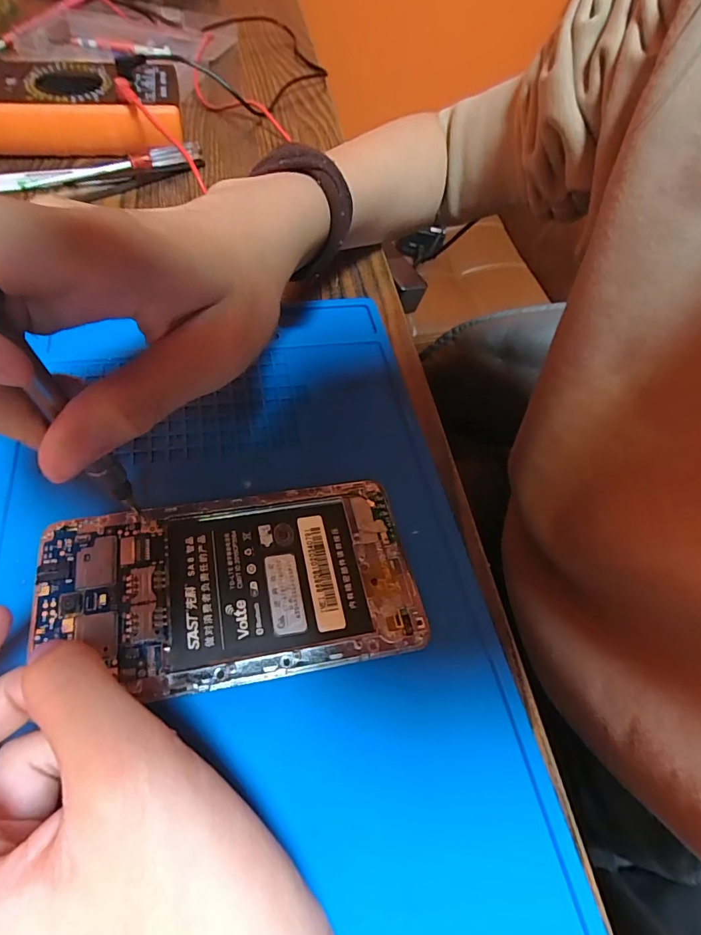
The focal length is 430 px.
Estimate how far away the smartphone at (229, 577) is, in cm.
16.6
